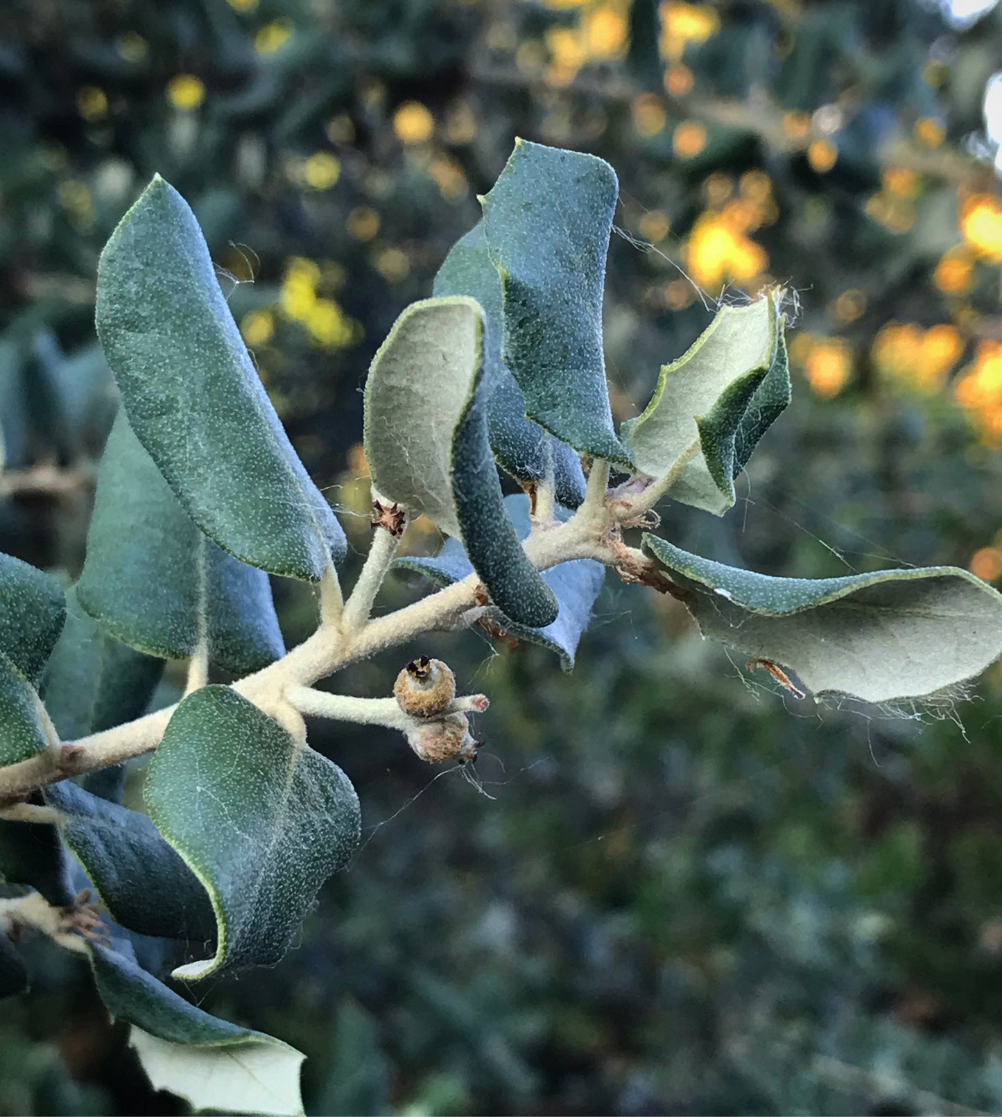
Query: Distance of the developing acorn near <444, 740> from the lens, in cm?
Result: The developing acorn near <444, 740> sits about 11.9cm away.
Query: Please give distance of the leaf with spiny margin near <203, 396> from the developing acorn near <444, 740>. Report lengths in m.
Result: My estimate is 0.030m.
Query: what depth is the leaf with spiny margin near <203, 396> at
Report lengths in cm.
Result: Looks like 12.1cm.
